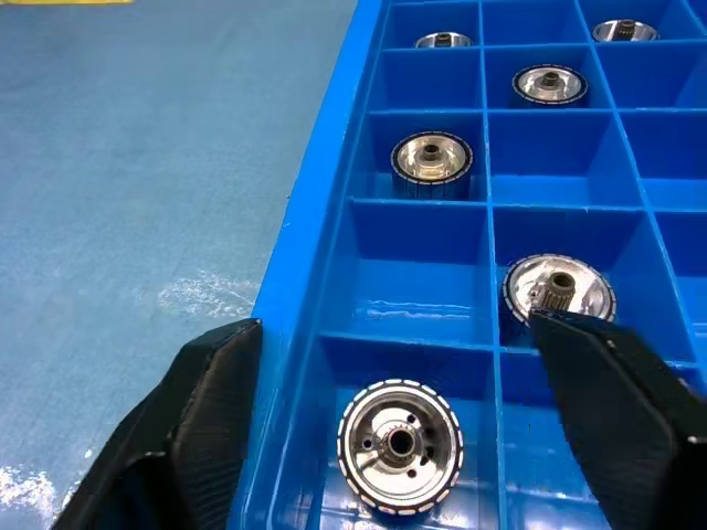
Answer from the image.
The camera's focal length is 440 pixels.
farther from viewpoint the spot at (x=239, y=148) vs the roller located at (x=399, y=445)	spot at (x=239, y=148)
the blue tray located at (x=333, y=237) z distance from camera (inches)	6
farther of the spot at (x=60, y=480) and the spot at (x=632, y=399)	spot at (x=60, y=480)
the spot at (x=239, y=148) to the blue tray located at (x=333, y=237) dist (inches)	5
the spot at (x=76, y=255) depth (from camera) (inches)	8
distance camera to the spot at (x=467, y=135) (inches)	8
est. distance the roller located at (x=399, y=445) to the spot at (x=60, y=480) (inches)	5
